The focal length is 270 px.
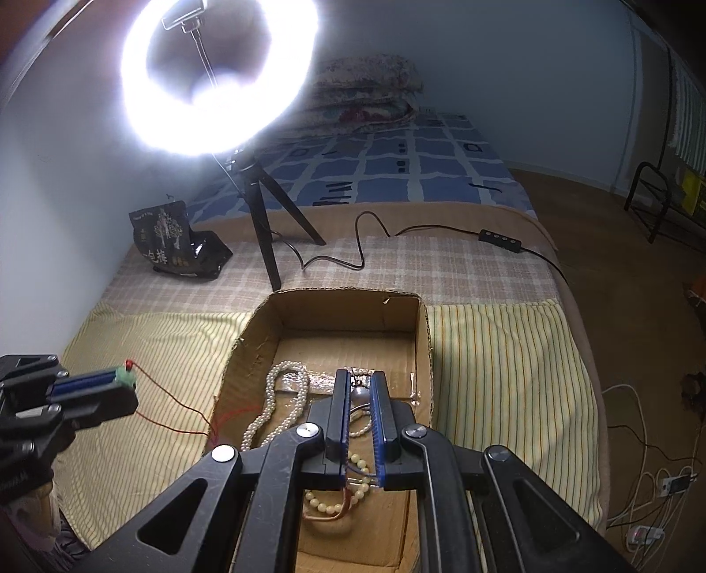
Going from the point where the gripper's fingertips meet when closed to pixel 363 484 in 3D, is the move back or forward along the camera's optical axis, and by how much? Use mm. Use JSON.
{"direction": "forward", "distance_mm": 66}

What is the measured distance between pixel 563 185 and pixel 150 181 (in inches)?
77.41

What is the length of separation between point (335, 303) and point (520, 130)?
159.5 centimetres

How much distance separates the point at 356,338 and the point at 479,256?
22.0cm

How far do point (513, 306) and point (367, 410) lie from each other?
0.212 m

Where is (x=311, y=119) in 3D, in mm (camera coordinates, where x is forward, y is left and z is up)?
(864, 169, 729)

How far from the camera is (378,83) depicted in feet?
2.323

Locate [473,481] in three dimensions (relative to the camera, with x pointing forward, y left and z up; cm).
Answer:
(6.2, -3.5, -5.1)

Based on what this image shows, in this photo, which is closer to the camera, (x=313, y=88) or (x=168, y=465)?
(x=168, y=465)

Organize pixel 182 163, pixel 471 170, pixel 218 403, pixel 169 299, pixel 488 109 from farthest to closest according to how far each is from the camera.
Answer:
pixel 488 109, pixel 182 163, pixel 471 170, pixel 169 299, pixel 218 403

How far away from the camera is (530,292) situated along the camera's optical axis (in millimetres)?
307

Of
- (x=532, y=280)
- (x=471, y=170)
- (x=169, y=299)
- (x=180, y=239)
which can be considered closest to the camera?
(x=532, y=280)

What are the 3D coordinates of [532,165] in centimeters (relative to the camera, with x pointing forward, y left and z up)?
(121.9, -107.4, 85.8)

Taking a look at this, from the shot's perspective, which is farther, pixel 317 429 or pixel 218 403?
pixel 218 403

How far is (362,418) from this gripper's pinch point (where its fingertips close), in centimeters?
13.2

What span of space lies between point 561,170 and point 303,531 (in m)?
1.968

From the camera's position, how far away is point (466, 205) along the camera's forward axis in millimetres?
453

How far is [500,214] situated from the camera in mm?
428

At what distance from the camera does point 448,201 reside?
0.493m

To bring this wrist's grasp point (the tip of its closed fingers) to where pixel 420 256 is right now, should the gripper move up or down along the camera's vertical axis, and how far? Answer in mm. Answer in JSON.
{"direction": "up", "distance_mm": 108}

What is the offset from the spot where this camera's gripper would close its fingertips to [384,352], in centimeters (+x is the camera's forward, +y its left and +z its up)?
(15.2, -2.9, -1.2)

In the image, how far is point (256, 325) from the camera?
0.887ft

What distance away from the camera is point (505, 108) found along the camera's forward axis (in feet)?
3.314

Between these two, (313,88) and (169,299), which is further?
(313,88)

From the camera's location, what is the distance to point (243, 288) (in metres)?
0.394

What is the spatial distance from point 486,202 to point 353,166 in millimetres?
378

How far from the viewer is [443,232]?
407mm
